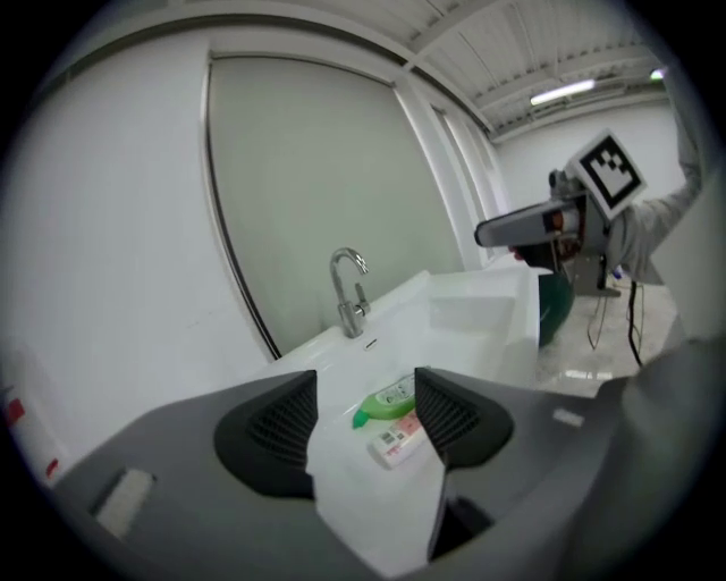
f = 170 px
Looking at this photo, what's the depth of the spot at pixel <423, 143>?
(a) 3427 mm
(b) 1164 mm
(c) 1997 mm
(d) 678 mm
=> (b) 1164 mm
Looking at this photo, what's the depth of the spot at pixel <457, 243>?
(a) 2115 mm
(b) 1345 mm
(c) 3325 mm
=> (b) 1345 mm
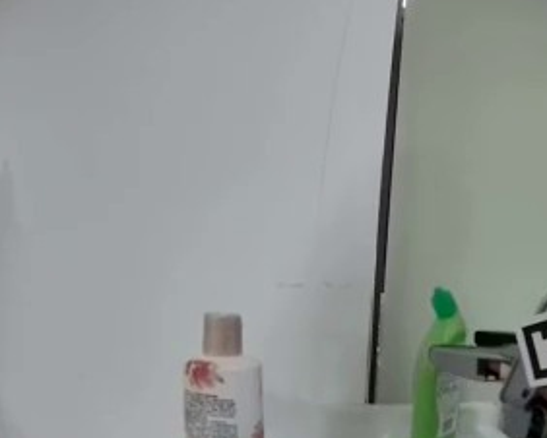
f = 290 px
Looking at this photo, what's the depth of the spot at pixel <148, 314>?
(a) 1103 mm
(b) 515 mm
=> (b) 515 mm
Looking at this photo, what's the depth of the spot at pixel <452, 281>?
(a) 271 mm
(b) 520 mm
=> (b) 520 mm
